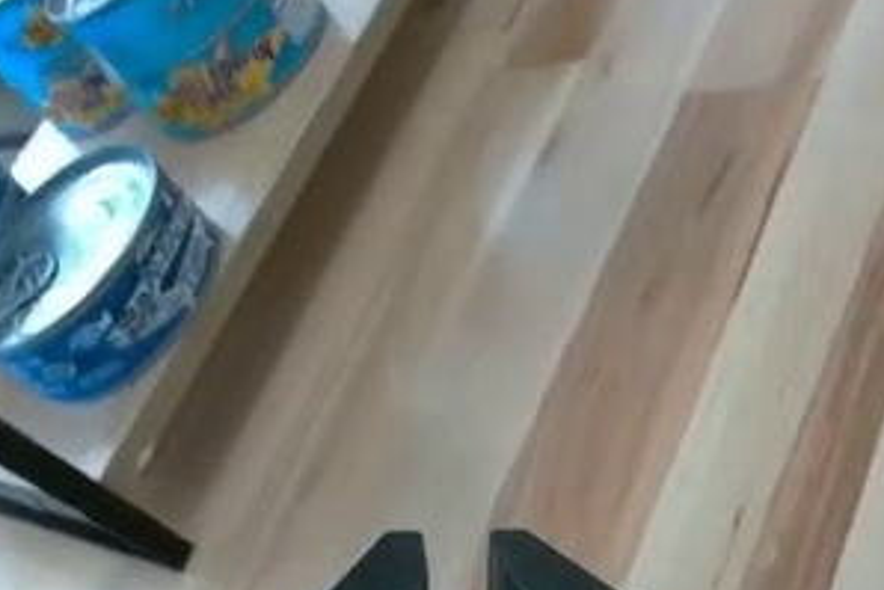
(1) Tell me how far it is between the blue-and-white tin at pixel (19,42) and the blue-labelled tin at pixel (96,265).
Solution: Approximately 16.1 centimeters.
(2) To pick up the blue-labelled tin at pixel (96,265), how wide is it across?
Solution: Roughly 7.6 centimeters.
(3) What distance is the blue-and-white tin at pixel (19,42) from the camera at?
Solution: Roughly 39.2 centimeters from the viewpoint.
(4) Give me the depth of the blue-labelled tin at pixel (96,265).
Solution: I'd say 28.9 centimeters.
